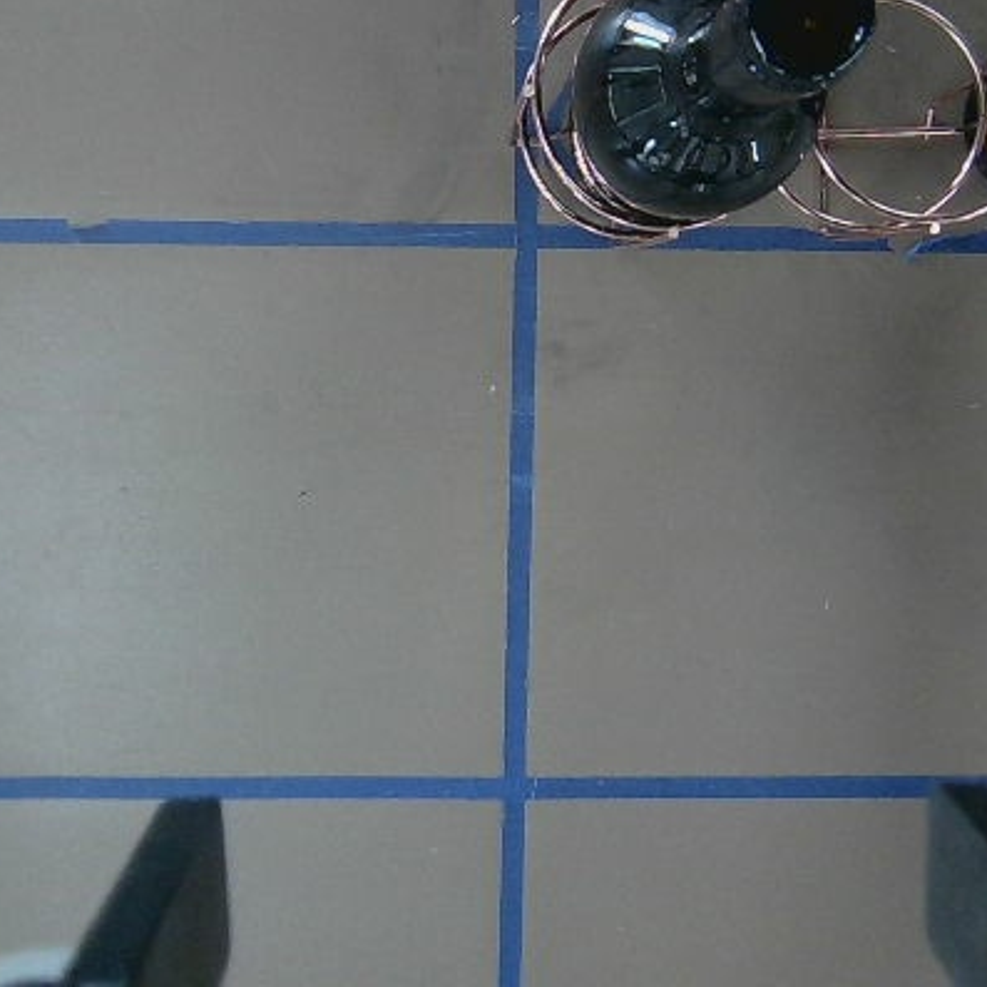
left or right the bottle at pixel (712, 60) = right
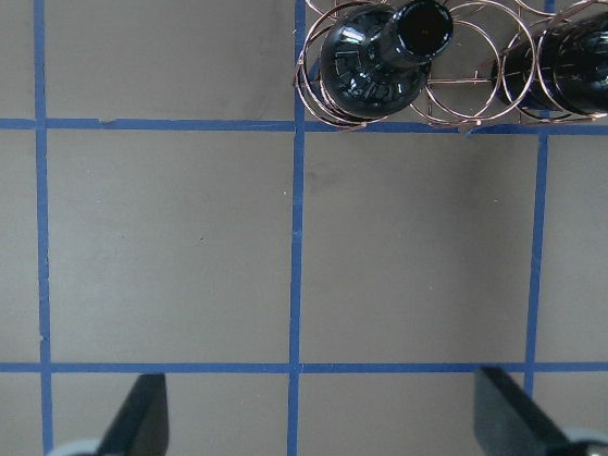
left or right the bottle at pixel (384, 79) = right
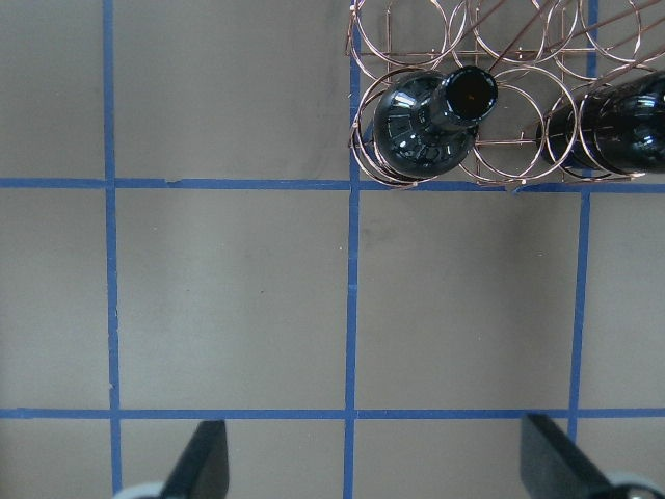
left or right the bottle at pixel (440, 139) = right
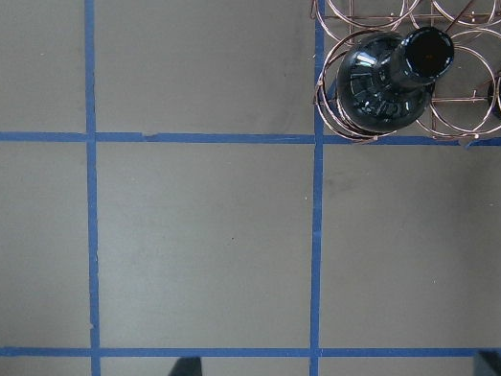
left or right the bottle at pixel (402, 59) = right
